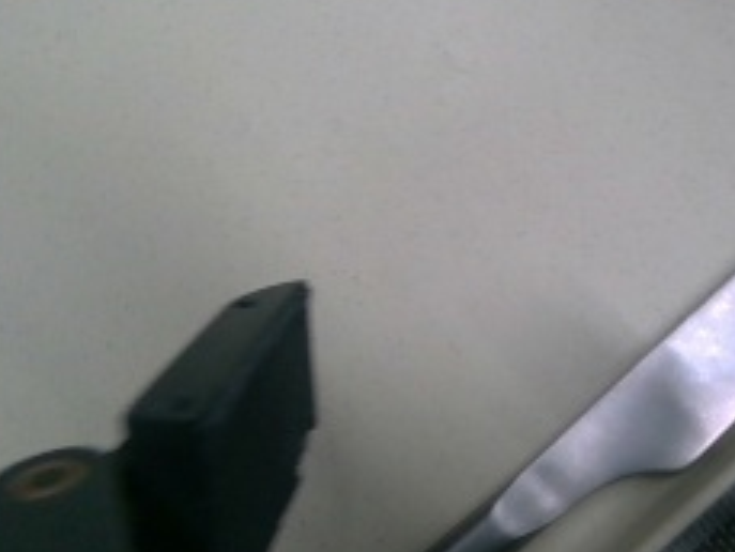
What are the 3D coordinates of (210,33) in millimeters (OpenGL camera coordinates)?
(-35, 56, -170)

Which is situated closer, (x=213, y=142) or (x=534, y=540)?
(x=534, y=540)

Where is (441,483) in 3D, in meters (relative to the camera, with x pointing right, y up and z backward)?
(0.015, -0.042, -0.140)

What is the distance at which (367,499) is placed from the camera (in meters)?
0.143

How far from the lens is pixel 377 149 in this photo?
0.156 m

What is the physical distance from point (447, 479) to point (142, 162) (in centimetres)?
9.8

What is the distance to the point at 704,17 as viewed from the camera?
146 mm

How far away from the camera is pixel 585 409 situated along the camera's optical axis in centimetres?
13.7

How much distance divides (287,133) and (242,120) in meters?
0.011

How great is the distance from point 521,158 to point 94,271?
0.317 ft

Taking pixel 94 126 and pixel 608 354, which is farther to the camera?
pixel 94 126

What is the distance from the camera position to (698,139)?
14.1 centimetres

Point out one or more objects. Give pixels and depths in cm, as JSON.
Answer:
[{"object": "knife", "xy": [698, 383], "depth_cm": 13.2}]

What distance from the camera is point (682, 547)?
0.129m

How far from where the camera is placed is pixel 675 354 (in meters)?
0.134

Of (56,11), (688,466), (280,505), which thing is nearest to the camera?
(280,505)

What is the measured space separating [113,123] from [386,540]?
4.37 inches

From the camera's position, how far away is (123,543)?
6.0cm
